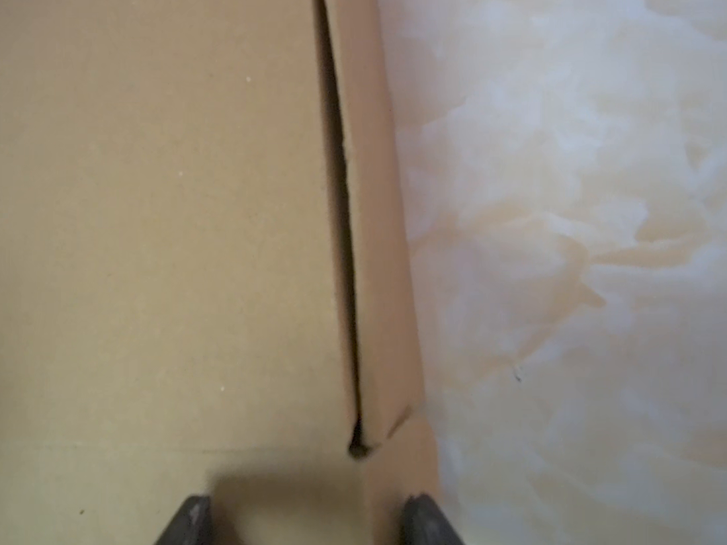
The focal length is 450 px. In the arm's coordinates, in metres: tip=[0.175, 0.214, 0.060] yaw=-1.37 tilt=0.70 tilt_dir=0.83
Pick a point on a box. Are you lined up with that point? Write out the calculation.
Box: at (174, 308)
Where the gripper would land if it went straight down: (300, 522)
Error right in the picture ≈ -0.030 m
Error up in the picture ≈ 0.042 m
Picture right, in the arm's axes = (cos(yaw), sin(yaw)) = (cos(-1.37), sin(-1.37)) = (0.199, -0.980)
Picture up, in the arm's axes = (-sin(yaw), cos(yaw)) = (0.980, 0.199)
Move = error right × picture right + error up × picture up = -0.030 × (0.199, -0.980) + 0.042 × (0.980, 0.199) = (0.035, 0.038) m
New position = tip + move = (0.175, 0.214) + (0.035, 0.038) = (0.210, 0.252) m
Distance to move = √(0.035² + 0.038²) = 0.052 m
Lined up (within 0.02 m)? 0.052 ≥ 0.02, so no
